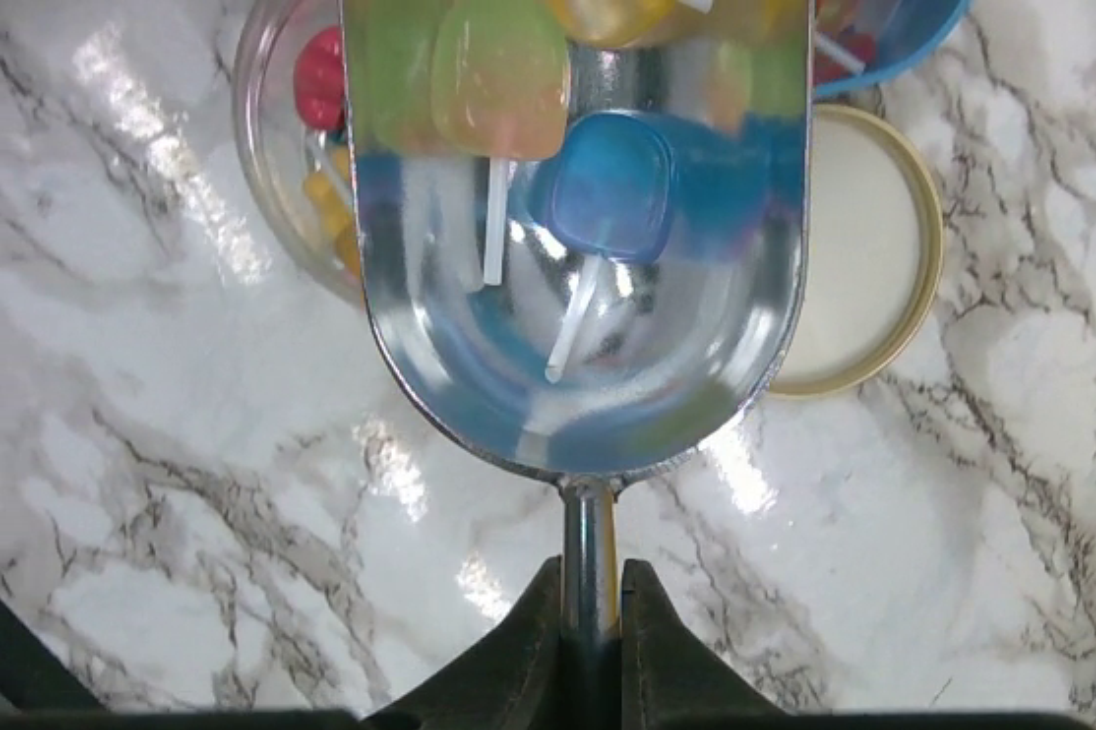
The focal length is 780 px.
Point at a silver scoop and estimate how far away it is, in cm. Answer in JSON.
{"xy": [681, 339], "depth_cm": 11.2}
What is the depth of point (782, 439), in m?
0.261
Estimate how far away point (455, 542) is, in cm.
25.4
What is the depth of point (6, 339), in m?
0.215
